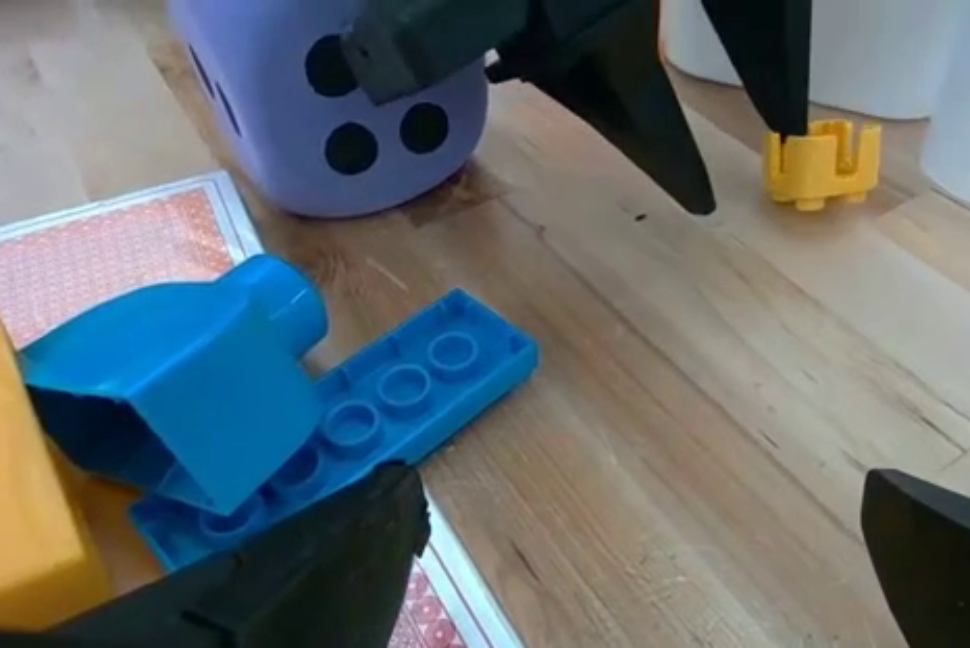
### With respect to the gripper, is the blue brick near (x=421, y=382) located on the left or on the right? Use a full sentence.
With the gripper as reference, the blue brick near (x=421, y=382) sits to the left.

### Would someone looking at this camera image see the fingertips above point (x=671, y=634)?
Yes.

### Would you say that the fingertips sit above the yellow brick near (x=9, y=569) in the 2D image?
Yes.

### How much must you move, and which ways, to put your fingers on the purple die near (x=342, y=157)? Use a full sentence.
The arm brings its fingertips to the purple die near (x=342, y=157) by translating the gripper 8.5 cm to the left, 4.6 cm up and 12.6 cm forward.

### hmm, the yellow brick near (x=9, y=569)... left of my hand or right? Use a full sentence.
To center on the yellow brick near (x=9, y=569), the arm must translate left.

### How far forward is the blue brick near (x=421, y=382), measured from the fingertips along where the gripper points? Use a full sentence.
The fingertips would draw level with the blue brick near (x=421, y=382) after a forward move of 6.7 cm.

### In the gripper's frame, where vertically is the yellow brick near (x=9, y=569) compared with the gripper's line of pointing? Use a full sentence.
For the arm to point straight at the yellow brick near (x=9, y=569), its up/down shift in the gripper's own frame is 1.7 cm down.

